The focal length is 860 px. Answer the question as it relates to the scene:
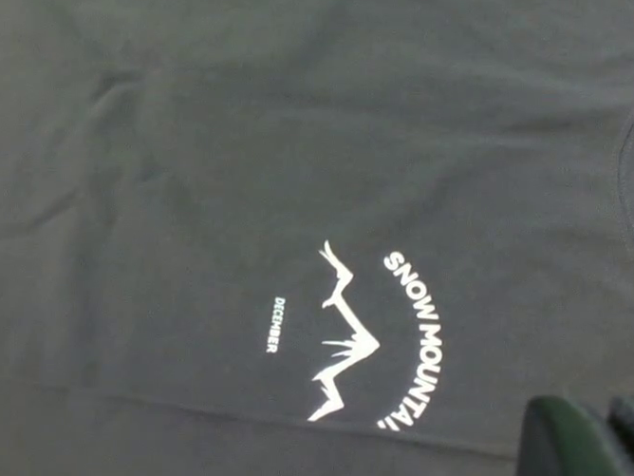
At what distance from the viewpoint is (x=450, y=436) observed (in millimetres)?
359

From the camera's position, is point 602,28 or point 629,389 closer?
point 629,389

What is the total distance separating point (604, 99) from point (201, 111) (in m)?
0.204

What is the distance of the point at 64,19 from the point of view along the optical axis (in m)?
0.455

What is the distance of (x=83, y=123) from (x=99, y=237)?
0.064m

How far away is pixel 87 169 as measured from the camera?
410 millimetres

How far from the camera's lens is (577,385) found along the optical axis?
37.2 centimetres

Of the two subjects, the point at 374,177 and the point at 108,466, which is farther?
the point at 374,177

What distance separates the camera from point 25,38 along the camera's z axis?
0.446 meters

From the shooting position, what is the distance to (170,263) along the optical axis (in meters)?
0.389

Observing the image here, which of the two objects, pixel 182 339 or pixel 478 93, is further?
pixel 478 93

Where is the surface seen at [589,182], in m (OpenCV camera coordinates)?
(0.131, -0.027, 0.421)

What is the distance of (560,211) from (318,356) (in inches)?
5.39

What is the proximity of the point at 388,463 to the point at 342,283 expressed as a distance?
8.2 cm

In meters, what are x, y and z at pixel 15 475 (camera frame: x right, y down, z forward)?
(-0.120, 0.095, 0.342)

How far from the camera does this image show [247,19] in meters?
0.460

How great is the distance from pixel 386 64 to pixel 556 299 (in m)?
0.150

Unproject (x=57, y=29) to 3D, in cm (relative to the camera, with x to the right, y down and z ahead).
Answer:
(-13.7, -11.0, 45.1)

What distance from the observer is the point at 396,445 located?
0.356 m

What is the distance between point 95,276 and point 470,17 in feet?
0.794

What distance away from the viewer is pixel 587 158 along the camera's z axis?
1.402 feet
